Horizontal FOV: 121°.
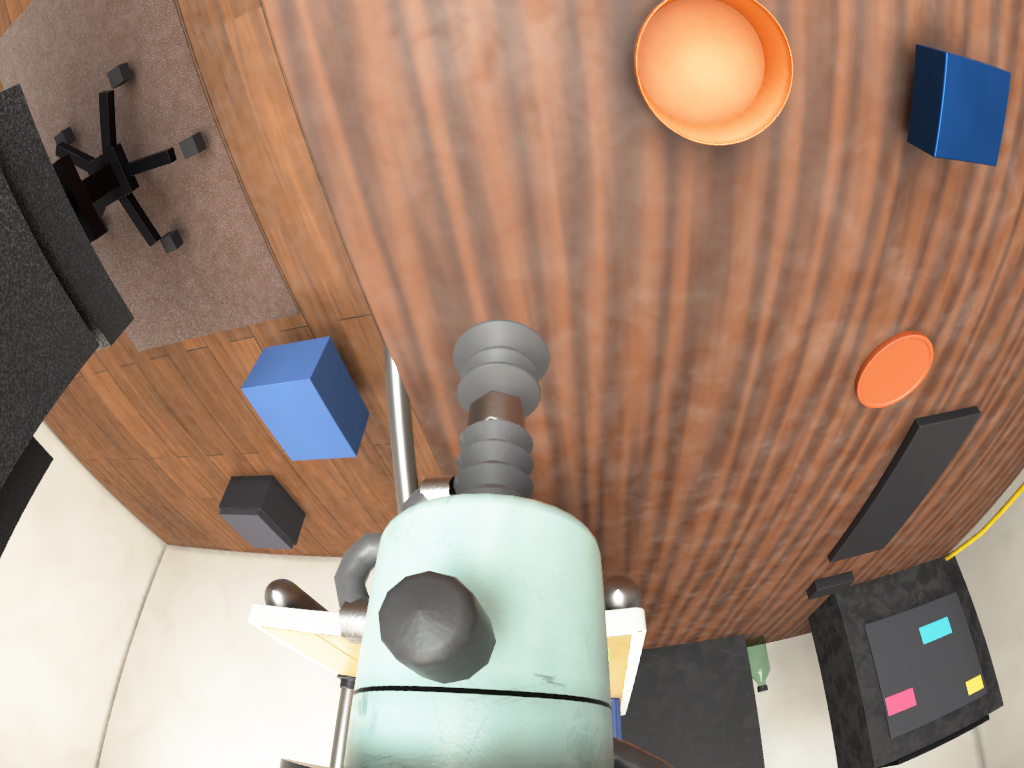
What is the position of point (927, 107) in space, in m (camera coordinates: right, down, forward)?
(0.330, -0.220, 0.237)

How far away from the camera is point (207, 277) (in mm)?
1248

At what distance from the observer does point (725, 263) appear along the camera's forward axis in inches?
15.87

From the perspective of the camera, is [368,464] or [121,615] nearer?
[368,464]

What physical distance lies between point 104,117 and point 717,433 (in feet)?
4.89

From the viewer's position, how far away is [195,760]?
5.201 feet

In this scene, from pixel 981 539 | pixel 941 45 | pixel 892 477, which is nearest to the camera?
pixel 941 45

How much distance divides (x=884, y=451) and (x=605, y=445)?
18.36 inches

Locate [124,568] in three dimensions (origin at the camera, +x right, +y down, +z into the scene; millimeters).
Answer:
(-2514, 1197, 2266)

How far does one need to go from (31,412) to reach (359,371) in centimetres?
104.9

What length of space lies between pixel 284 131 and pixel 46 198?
0.60 meters

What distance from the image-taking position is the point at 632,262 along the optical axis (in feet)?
1.34

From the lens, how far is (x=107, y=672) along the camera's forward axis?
1.86m

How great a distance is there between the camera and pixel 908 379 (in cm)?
48.0

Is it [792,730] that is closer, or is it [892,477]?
[892,477]

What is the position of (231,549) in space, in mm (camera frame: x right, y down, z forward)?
(-1768, 1043, 2571)

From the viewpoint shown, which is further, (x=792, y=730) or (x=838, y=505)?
(x=792, y=730)

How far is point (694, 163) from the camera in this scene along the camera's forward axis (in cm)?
34.2

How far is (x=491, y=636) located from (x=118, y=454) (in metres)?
2.85

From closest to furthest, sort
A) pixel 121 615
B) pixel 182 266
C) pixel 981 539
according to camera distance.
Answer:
1. pixel 182 266
2. pixel 981 539
3. pixel 121 615

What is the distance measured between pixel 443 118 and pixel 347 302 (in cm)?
108.5

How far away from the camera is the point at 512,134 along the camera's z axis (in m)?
0.34

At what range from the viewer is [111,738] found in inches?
63.26
